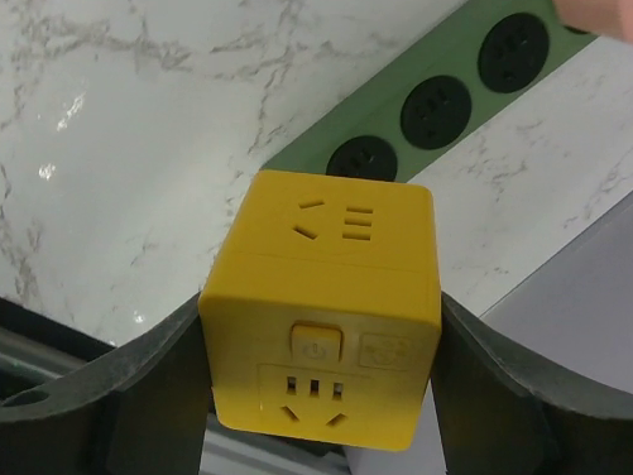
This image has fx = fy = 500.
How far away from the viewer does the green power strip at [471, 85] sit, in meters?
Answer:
0.235 meters
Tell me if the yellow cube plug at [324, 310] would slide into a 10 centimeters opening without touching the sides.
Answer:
yes
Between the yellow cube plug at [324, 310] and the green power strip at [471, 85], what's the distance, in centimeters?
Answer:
16.5 centimeters
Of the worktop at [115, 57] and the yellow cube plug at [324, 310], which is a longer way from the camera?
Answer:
the worktop
